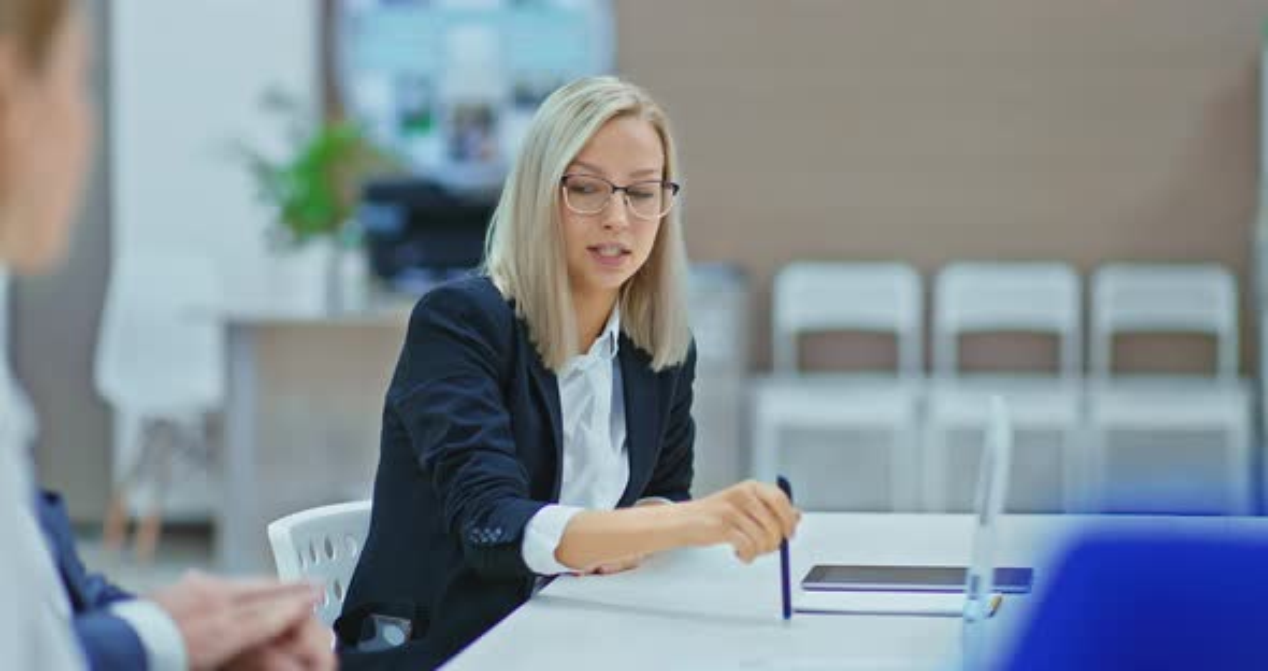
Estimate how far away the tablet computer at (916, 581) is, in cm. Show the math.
Edge pixels: (802, 578), (1033, 581)
Actual size ≈ 22.7 cm
Apparent size = √((1033 - 802)² + (581 - 578)²) = 231 px
Focal length ≈ 3040 px
Distance from the camera = focal length × actual size / apparent size = 3040 × 22.7 / 231 = 298.7 cm
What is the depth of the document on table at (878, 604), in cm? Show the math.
Edge pixels: (792, 601), (964, 604)
Actual size ≈ 15.8 cm
Apparent size = √((964 - 792)² + (604 - 601)²) = 172 px
Distance from the camera = focal length × actual size / apparent size = 3040 × 15.8 / 172 = 279.3 cm
